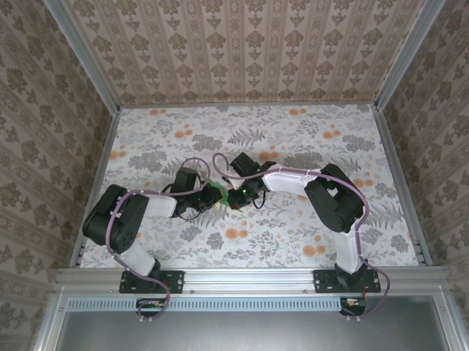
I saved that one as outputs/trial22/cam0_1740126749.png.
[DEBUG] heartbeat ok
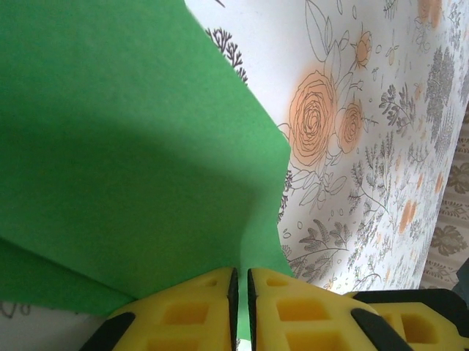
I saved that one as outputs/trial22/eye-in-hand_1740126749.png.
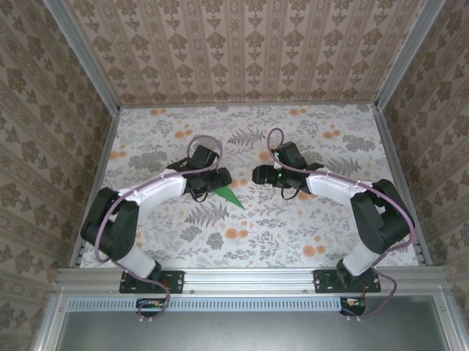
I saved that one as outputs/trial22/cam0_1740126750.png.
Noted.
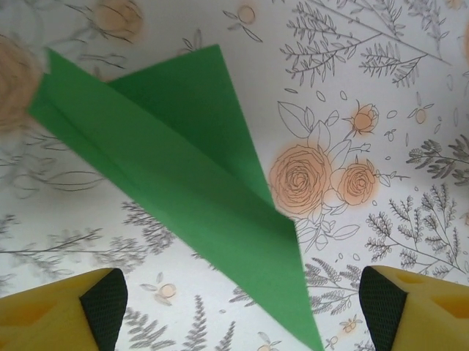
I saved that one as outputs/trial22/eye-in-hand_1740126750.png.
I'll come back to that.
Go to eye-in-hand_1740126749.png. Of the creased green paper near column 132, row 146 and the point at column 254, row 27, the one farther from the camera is the point at column 254, row 27.
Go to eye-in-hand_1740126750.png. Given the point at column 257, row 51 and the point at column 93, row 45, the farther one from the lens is the point at column 257, row 51.
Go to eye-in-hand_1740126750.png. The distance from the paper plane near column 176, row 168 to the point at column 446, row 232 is 8 inches.
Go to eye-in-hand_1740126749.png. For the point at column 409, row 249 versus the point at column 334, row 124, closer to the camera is the point at column 334, row 124.
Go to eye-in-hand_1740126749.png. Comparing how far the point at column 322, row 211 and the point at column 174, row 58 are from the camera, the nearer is the point at column 174, row 58.
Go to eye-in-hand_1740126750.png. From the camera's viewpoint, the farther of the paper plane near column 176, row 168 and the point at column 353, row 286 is the point at column 353, row 286.
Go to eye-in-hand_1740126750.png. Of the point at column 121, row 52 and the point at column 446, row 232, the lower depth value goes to the point at column 121, row 52.
